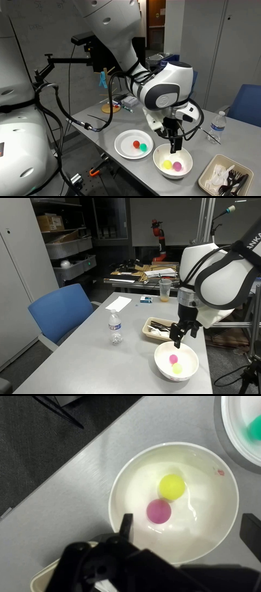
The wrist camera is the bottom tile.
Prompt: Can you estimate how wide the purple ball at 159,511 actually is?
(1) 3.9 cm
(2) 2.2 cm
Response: (1)

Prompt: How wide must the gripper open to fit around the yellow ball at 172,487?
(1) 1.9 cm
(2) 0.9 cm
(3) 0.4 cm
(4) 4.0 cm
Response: (4)

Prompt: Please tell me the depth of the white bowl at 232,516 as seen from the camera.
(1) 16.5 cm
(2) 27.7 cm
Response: (2)

